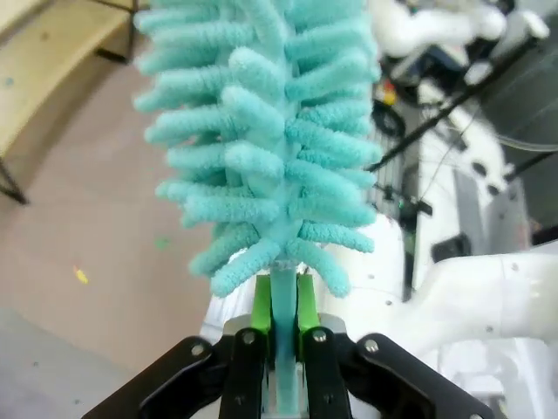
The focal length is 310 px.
Camera-to-green scrap located at 161,242 range? (in centimeters) Tell me briefly.

Maybe 55.4 cm.

What's the range from the camera to the brownish table located at 54,58? (in centimeters) Tell me briefly.

Around 40.2 cm.

Need depth of the yellow scrap located at 80,276 from the camera. (in centimeters) Tell me briefly.

Depth: 46.8 cm.

depth of the turquoise duster located at 261,130
(in centimeters) Tell me briefly.

8.1 cm, roughly.

